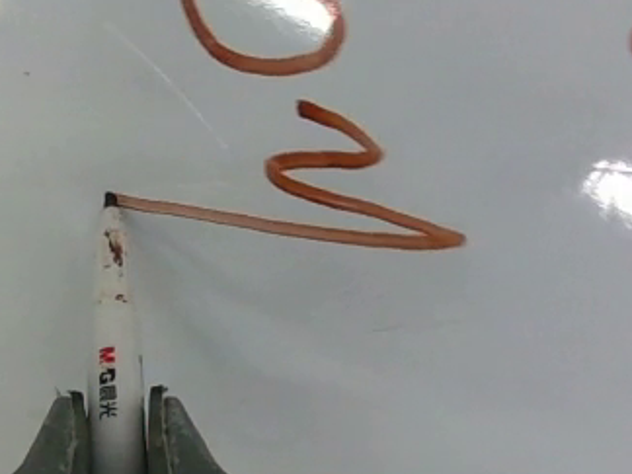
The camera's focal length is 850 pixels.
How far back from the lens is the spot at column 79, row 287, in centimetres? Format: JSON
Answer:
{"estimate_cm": 19}
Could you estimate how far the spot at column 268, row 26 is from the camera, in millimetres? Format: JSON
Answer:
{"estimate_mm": 157}
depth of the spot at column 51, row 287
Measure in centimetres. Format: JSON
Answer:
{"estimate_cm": 19}
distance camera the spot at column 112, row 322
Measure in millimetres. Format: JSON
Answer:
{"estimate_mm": 154}
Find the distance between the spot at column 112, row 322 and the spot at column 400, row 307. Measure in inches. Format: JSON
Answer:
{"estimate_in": 2}
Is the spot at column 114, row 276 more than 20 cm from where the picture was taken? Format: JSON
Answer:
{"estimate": false}
